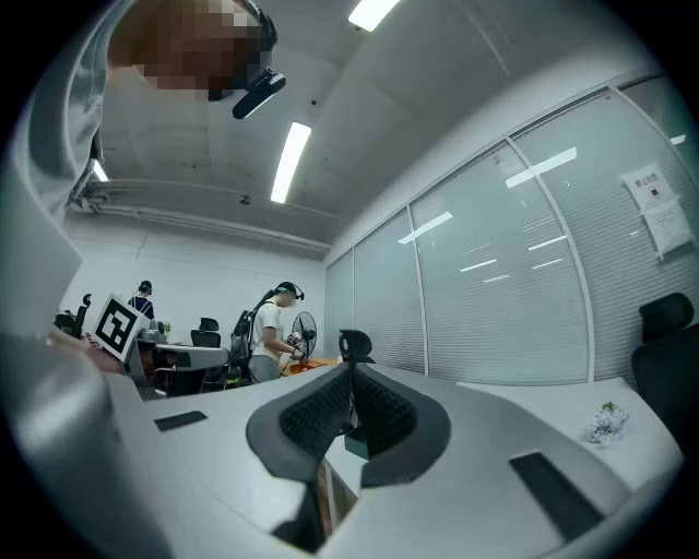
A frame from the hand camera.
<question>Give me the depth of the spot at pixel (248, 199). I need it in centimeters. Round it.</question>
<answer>230</answer>
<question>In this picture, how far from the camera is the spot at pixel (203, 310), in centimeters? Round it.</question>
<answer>259</answer>
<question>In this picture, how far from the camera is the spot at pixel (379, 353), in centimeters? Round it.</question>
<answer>183</answer>
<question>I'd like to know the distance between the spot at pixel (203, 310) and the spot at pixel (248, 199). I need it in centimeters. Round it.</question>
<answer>229</answer>
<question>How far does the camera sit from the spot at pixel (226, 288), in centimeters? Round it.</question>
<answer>290</answer>
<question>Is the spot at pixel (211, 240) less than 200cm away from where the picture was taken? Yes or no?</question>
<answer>No</answer>
